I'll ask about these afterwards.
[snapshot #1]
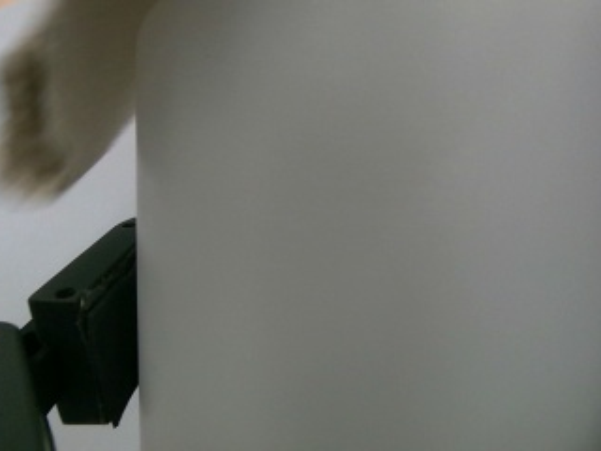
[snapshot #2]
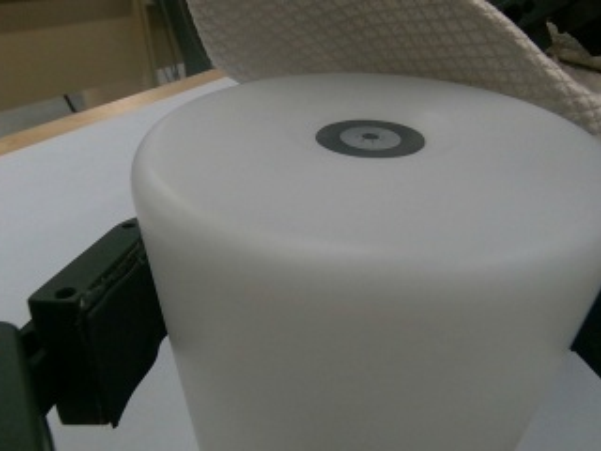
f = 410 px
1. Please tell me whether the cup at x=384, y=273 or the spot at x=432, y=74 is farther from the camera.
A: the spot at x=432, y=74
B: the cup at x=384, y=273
A
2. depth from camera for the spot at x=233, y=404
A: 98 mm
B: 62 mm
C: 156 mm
B
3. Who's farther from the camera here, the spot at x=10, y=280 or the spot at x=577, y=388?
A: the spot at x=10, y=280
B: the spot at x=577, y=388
A
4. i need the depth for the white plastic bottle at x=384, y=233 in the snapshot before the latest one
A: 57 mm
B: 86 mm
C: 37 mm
A
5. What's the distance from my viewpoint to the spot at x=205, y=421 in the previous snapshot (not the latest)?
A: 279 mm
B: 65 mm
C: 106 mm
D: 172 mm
B
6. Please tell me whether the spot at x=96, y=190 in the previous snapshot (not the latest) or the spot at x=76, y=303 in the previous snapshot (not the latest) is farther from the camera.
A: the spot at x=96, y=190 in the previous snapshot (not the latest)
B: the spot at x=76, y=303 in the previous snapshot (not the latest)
A
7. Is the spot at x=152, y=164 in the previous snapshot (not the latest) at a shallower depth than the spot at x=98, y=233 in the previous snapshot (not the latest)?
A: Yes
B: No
A
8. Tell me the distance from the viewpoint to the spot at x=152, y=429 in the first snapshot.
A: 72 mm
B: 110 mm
A
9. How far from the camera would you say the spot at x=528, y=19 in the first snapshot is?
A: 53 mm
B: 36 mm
A
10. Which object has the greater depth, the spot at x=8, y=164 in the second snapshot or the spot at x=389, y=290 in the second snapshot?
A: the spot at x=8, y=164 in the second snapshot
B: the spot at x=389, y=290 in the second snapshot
A
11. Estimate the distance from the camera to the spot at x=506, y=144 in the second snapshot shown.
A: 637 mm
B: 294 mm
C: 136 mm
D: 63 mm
D
